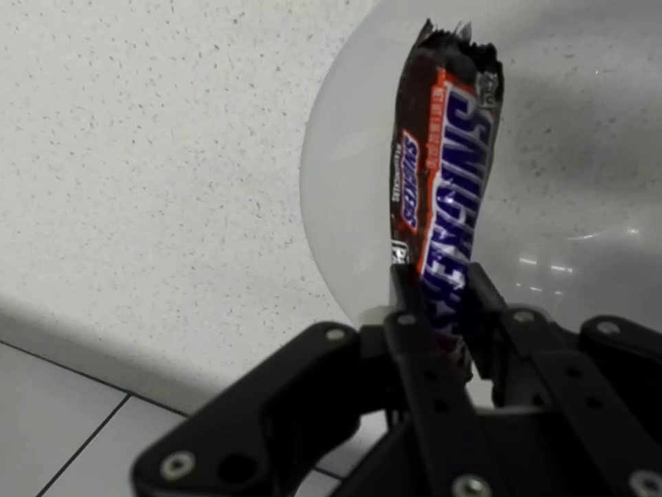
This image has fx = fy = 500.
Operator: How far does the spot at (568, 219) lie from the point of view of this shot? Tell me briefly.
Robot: About 26.4 cm.
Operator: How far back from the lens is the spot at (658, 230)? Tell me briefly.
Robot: The depth is 24.9 cm.
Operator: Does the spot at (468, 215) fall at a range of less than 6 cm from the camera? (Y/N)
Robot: N.
